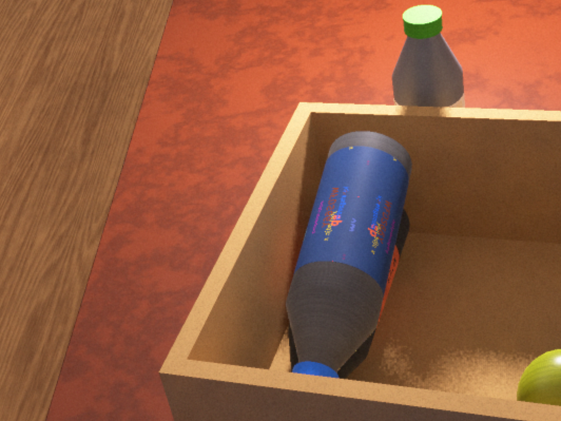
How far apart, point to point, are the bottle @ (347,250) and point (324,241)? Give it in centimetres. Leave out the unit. 1.8
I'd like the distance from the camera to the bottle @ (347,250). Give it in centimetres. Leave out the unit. 70.5
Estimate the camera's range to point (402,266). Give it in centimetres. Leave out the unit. 86.5
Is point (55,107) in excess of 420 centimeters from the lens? No
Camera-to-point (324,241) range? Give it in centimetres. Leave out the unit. 71.3
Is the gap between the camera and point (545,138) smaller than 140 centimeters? Yes
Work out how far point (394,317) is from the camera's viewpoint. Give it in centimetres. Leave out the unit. 82.0
